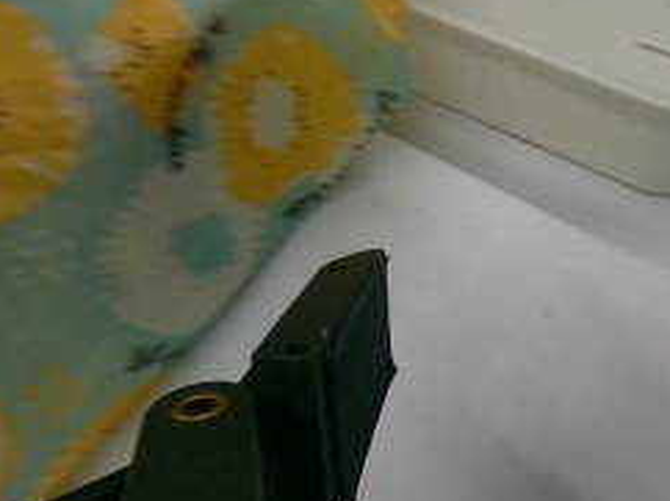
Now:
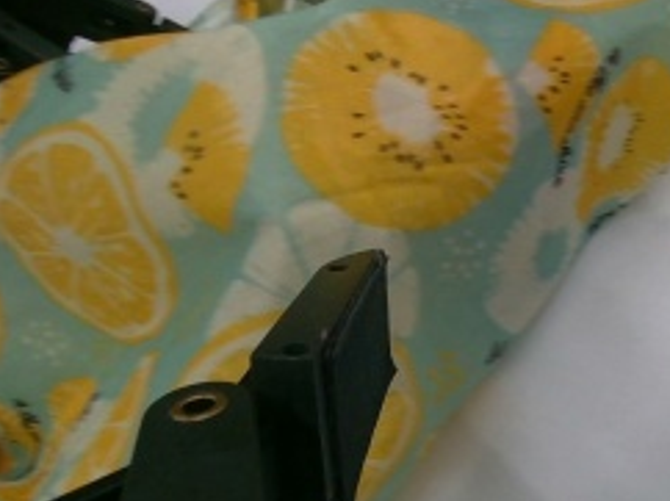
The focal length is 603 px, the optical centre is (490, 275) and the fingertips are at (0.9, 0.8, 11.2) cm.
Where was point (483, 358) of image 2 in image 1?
[123, 366]
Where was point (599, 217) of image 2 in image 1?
[298, 200]
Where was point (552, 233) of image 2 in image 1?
[194, 223]
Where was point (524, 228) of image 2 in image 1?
[138, 220]
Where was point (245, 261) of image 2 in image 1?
out of view
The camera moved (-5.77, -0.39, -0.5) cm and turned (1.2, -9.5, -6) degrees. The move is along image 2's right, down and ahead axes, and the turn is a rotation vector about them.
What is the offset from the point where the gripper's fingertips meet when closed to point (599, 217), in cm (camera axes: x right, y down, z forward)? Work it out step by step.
Match in image 1: (298, 200)
Lens distortion: small
Corrected for the turn = (298, 200) rotated by (-1.2, 9.5, 6) degrees = (411, 202)
Parallax in x = 411 - 599 = -188 px
Pixels from centre = 411 - 490 = -79 px
Depth = (focal length · move right - pixels from centre · move ahead) / parallax = (603 · (-5.77) - (-79) · (-0.5)) / (-188) = (-3479.31 - 39.5) / (-188) = -3518.81 / (-188) = 18.7 cm
Right of the camera = (x - centre x) · depth / focal length = (599 - 490) · 18.7 / 603 = 3.4 cm
Down from the camera = (y - centre y) · depth / focal length = (217 - 275) · 18.7 / 603 = -1.8 cm
From the fingertips = (right, down, depth) - fingertips = (3.4, -1.8, 18.7) - (0.9, 0.8, 11.2) = (2.5, -2.6, 7.5) cm
Between the fingers? no
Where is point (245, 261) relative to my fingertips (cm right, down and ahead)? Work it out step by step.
Match in image 1: out of view, so can't triangulate
Estimated depth ≈ 13.7 cm
Right of the camera = (x - centre x) · depth / focal length = (245 - 490) · 13.7 / 603 = -5.6 cm
Down from the camera = (y - centre y) · depth / focal length = (261 - 275) · 13.7 / 603 = -0.3 cm
From the fingertips = (right, down, depth) - fingertips = (-5.6, -0.3, 13.7) - (0.9, 0.8, 11.2) = (-6.5, -1.1, 2.5) cm
Between the fingers? no
